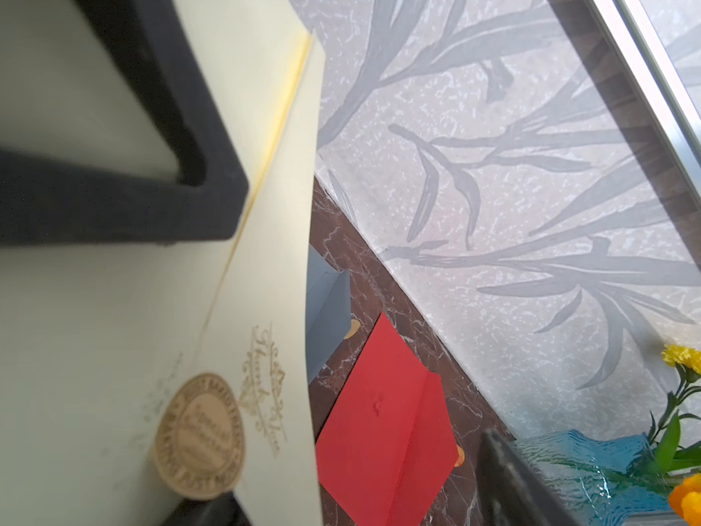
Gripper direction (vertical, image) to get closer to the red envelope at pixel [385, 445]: down.
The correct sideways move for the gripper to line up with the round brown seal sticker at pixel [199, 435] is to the left.
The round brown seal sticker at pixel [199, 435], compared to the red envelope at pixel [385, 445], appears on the left side in the image.
